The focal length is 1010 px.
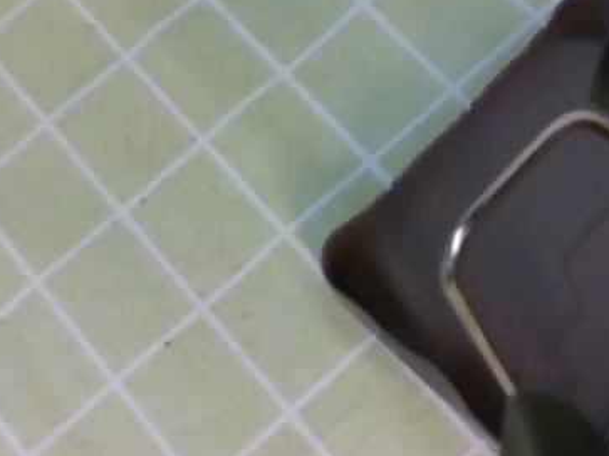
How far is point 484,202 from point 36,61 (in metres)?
0.186

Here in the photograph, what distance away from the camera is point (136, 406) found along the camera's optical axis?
1.200 feet

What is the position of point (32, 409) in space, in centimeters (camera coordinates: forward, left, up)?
(36.9, 9.9, -6.6)

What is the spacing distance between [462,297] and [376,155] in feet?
0.213

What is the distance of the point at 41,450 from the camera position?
0.365 m

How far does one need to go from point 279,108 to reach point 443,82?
0.062 m

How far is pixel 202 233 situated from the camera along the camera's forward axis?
37.9 centimetres

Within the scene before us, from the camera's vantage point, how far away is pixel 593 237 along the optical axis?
1.168 feet

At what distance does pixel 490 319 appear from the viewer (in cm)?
35.1

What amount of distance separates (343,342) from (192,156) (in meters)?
0.092

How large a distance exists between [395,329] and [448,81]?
98 mm

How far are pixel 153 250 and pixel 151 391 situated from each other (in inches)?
2.05

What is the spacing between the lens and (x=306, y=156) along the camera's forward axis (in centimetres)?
38.3

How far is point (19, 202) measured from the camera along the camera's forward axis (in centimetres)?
39.0

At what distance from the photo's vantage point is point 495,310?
0.351m

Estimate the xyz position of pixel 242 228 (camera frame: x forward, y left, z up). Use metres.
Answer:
(0.378, 0.023, 0.000)

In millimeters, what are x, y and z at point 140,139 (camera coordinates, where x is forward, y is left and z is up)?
(392, 64, 34)

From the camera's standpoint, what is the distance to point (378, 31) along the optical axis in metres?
0.393
